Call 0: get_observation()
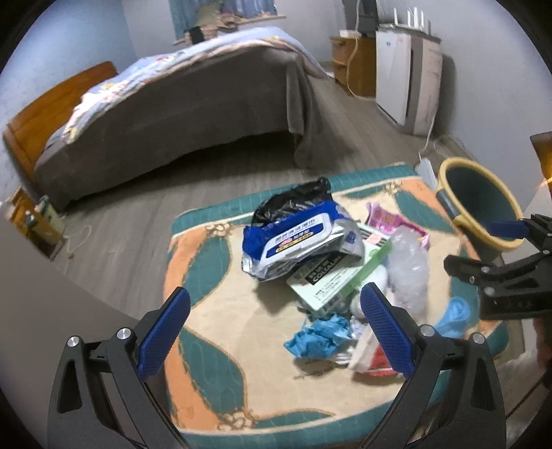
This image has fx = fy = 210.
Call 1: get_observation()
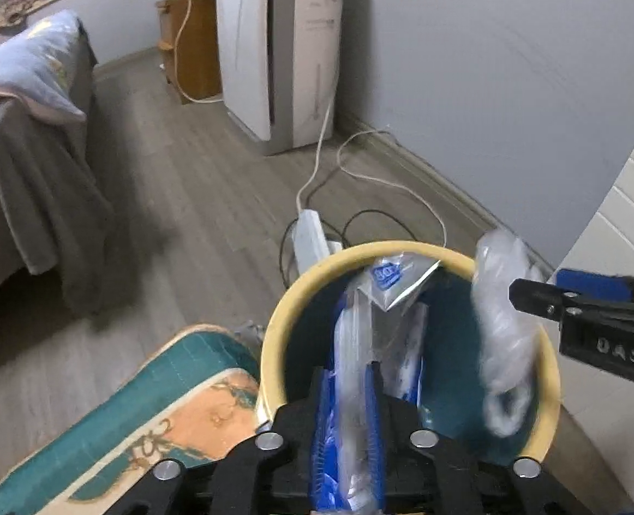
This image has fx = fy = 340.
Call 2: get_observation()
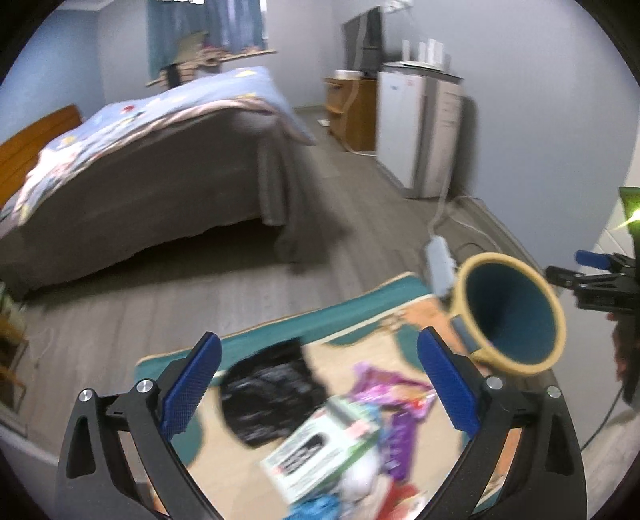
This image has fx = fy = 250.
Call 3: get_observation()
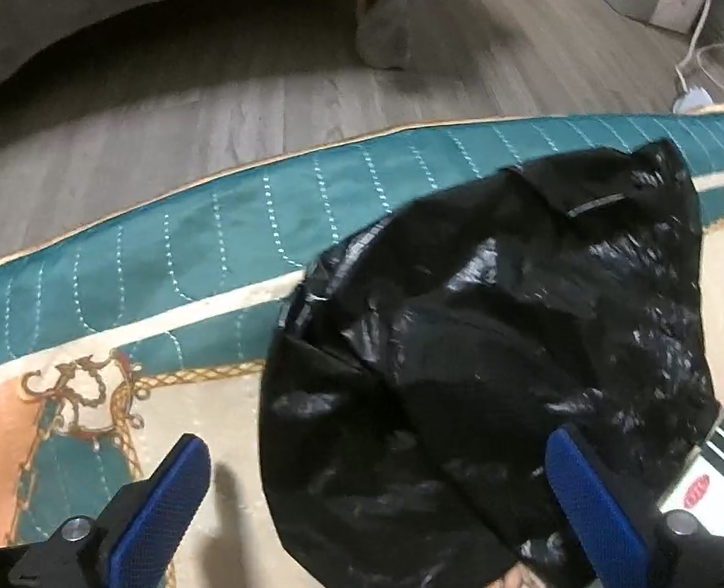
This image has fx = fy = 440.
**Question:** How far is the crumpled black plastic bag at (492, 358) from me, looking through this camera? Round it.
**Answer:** Its depth is about 10 centimeters.

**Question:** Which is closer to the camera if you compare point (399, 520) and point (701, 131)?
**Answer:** Point (399, 520) is nearer the lens.

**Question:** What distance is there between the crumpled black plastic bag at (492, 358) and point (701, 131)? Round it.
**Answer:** 19 centimeters or so.

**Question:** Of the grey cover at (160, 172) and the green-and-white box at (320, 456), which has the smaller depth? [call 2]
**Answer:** The green-and-white box, it seems.

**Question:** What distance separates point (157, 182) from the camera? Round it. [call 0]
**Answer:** Depth: 93 centimeters.

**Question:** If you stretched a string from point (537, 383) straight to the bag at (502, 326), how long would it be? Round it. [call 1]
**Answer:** About 12 centimeters.

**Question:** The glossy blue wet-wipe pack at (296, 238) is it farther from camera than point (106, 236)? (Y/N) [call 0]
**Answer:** N.

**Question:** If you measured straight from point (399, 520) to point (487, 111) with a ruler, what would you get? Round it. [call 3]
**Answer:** The distance is about 52 centimeters.

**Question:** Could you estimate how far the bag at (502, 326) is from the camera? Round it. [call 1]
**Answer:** It's about 18 centimeters away.

